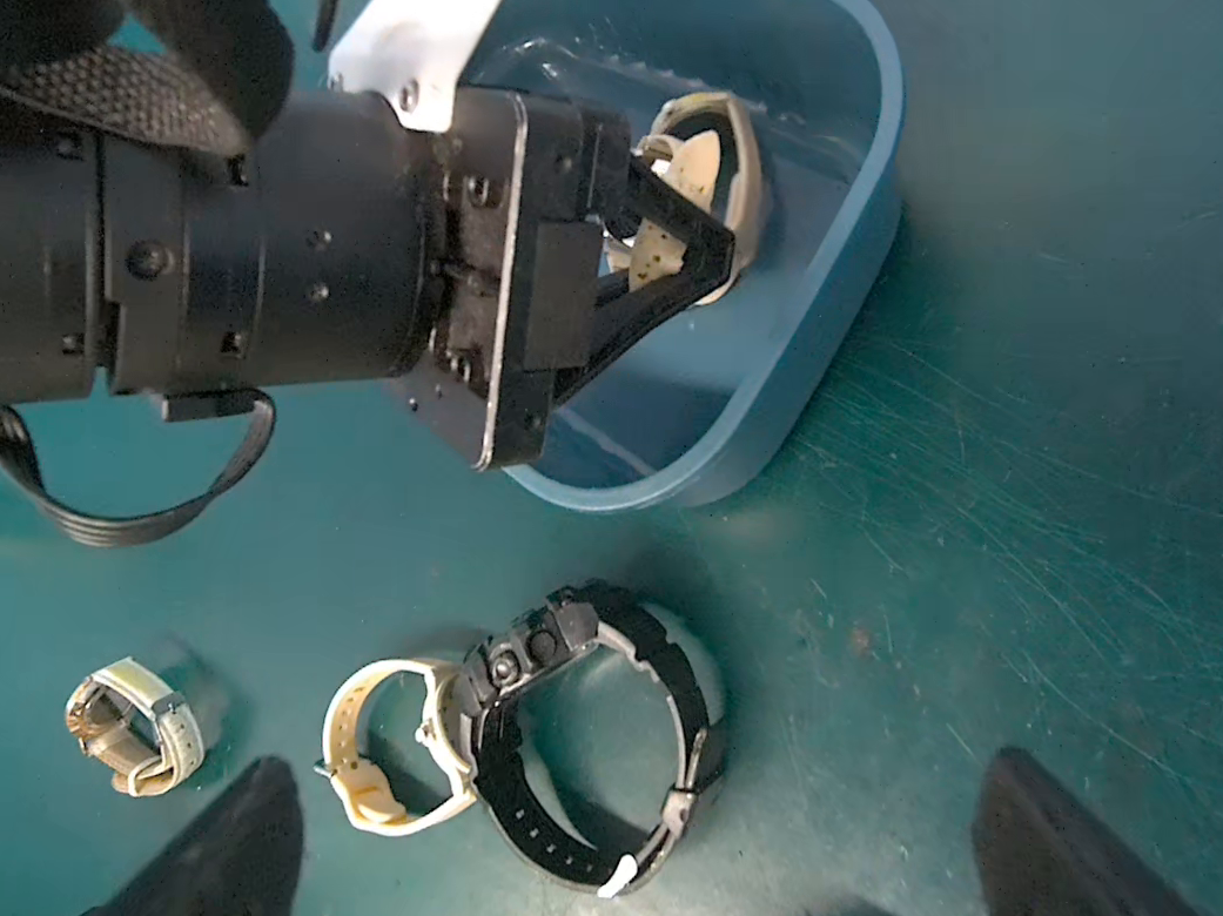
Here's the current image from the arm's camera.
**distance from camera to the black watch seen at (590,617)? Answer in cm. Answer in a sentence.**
It's 23.4 cm away.

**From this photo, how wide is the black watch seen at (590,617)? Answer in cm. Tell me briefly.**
Around 8.0 cm across.

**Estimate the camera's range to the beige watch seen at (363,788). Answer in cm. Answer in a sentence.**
It's roughly 29.2 cm from the lens.

